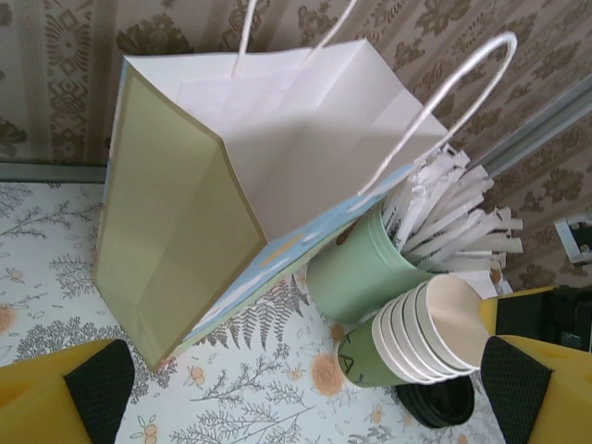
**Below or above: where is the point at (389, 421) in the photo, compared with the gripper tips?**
Below.

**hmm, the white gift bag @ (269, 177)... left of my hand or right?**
Left.

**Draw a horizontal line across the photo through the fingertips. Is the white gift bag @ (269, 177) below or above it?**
Above.

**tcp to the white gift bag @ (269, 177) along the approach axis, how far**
Around 32.8 cm.

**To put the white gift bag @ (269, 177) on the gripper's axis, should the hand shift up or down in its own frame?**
Down.

